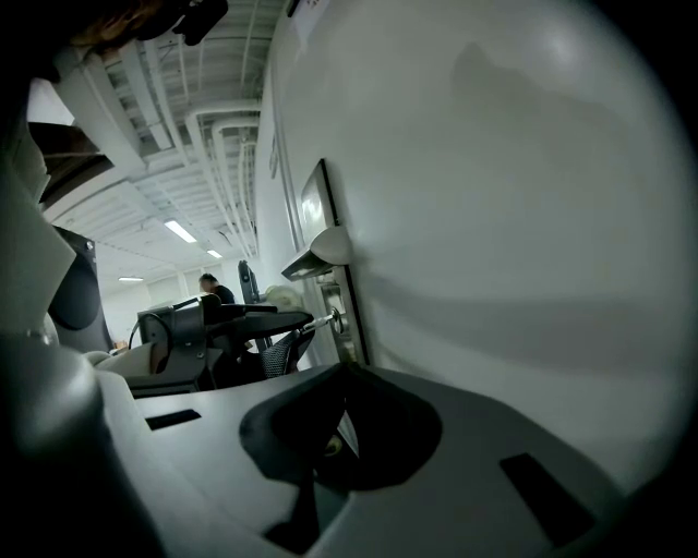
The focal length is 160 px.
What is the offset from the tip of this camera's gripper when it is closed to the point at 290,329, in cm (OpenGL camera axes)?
(-5.4, 0.3, -6.2)

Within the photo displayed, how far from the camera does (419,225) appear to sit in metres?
0.10

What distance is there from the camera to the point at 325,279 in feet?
0.70

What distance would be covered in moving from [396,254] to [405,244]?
12mm

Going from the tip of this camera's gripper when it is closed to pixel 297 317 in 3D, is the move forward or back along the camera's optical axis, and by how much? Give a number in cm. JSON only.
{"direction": "forward", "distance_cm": 7.1}

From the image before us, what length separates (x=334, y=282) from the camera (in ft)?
0.64

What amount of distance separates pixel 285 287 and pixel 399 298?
497mm

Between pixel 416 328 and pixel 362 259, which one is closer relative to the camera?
pixel 416 328

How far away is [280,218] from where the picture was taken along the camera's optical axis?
58.2 centimetres

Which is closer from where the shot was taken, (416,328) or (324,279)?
(416,328)

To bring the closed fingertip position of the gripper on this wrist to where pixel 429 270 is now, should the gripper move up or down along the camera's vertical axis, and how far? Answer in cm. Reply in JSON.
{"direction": "up", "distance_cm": 6.1}

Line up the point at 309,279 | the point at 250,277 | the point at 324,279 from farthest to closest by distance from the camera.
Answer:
the point at 250,277 → the point at 309,279 → the point at 324,279

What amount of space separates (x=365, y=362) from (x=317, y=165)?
26.0 cm

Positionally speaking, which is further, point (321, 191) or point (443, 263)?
point (321, 191)

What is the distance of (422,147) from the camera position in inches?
3.09

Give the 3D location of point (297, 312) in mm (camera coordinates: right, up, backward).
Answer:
(-58, -34, -183)

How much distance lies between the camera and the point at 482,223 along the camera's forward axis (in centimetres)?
6.7

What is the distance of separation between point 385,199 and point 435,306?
0.09 m

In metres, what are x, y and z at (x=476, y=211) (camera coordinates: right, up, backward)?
(0.065, 0.036, -0.068)

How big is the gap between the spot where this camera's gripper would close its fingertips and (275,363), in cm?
8.4

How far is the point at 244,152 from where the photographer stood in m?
1.06

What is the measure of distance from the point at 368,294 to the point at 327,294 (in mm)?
72

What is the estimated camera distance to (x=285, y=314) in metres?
0.17

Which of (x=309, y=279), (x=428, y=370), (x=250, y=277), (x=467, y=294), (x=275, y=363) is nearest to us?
(x=467, y=294)

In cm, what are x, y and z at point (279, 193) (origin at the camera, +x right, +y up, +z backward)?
(-24.0, 31.8, -51.8)

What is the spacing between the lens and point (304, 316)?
0.18m

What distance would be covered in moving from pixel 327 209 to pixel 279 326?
14.0 cm
